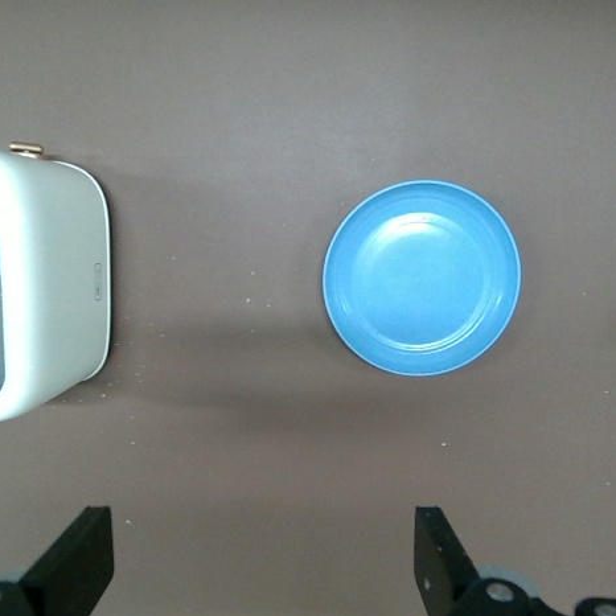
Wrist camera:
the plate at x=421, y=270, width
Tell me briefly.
I'd estimate 0.199 meters.

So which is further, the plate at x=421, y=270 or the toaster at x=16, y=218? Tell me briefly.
Looks like the plate.

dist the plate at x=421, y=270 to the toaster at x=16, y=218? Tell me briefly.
It comes to 0.372 meters.

